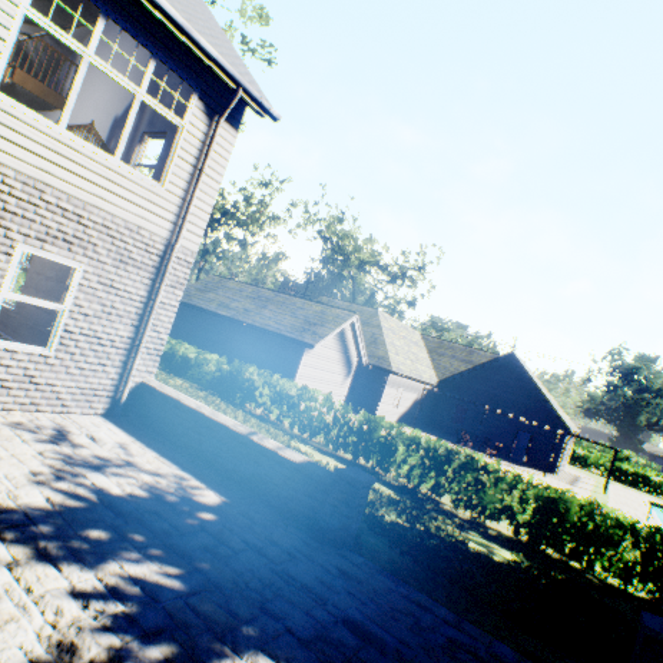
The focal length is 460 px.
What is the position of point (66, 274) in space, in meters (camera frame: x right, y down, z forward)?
(-6.67, -1.44, 11.38)

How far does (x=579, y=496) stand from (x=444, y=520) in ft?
62.2

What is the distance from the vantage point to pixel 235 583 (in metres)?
4.59

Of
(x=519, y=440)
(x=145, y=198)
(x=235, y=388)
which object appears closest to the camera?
(x=145, y=198)

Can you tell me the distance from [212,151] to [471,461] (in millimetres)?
11115

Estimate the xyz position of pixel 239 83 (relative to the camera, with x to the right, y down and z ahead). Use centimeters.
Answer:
(-175, -472, 866)

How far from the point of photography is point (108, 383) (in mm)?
8418

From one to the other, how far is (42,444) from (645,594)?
48.1 feet

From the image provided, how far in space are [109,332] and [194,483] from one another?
3.29 metres

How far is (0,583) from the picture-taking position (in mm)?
3513

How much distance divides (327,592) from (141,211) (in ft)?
22.2

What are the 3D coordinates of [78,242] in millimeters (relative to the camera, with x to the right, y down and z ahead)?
(-4128, -1447, 7363)

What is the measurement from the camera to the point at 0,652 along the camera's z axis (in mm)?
2932

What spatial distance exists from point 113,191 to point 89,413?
3969mm

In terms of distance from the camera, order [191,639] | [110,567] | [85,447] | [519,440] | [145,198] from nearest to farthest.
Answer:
[191,639], [110,567], [85,447], [145,198], [519,440]

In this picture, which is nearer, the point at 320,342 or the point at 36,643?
the point at 36,643

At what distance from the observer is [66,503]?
5002 millimetres

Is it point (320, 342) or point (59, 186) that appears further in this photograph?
point (320, 342)

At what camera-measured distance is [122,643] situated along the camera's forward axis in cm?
334

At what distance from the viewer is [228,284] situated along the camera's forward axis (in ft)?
93.1

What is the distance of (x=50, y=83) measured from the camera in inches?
559

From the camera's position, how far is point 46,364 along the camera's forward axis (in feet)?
24.4
